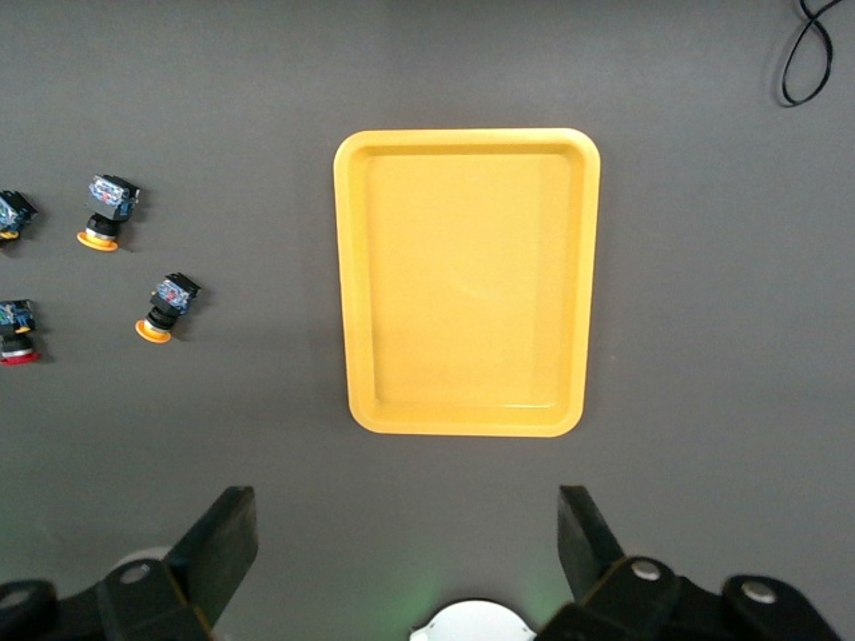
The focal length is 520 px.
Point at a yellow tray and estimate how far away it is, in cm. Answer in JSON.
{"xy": [468, 282], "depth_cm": 57.3}
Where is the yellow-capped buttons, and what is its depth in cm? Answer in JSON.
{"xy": [104, 211], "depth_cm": 56.0}
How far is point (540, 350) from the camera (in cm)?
58.9
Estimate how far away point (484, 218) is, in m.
0.552
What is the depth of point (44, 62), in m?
0.546
